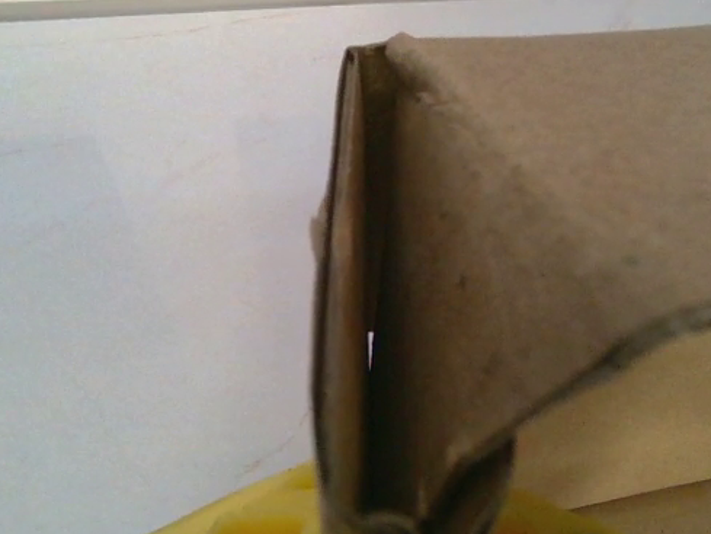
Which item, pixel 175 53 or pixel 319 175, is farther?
pixel 175 53

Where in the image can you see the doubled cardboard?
(556, 256)

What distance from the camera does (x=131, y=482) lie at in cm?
20.0

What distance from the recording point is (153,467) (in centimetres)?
20.4

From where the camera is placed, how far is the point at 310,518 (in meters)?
0.071

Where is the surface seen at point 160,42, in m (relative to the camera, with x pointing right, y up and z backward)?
(-0.128, 0.148, -0.378)

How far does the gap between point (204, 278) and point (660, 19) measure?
38.1 cm

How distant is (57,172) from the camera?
0.299m

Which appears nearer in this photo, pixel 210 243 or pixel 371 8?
pixel 210 243

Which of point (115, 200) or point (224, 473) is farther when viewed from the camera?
point (115, 200)

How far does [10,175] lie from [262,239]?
0.140 metres

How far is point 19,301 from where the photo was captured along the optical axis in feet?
0.811

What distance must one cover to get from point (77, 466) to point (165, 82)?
23.7 cm

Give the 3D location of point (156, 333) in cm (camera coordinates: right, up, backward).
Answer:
(-8.3, -2.8, -23.8)

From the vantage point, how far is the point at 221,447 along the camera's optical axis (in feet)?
0.685

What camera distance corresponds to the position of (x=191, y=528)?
6.8cm

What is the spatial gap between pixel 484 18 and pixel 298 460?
338mm

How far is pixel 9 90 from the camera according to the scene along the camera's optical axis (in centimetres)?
34.3
